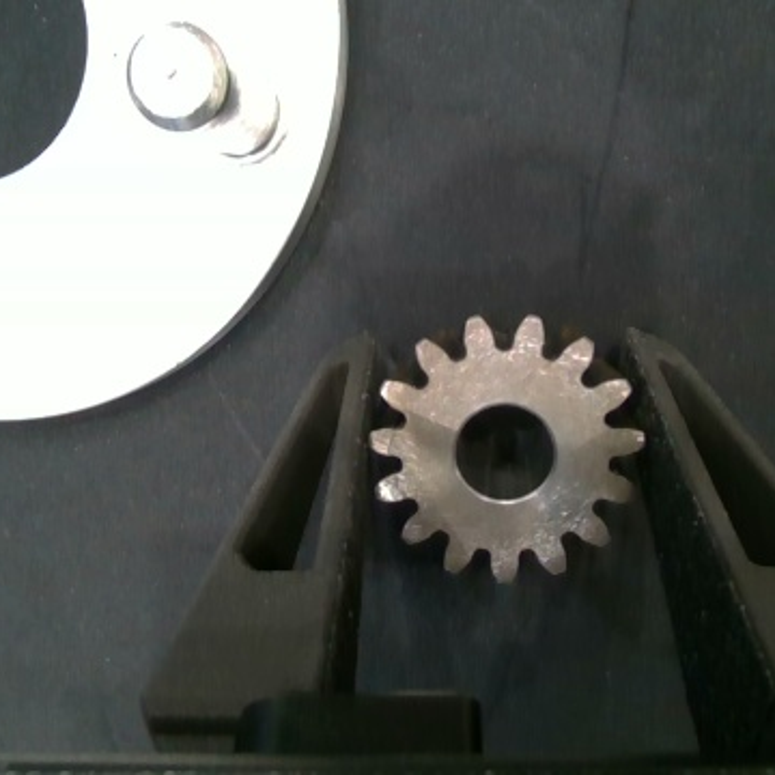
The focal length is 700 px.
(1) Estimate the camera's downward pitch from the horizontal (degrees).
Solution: 76°
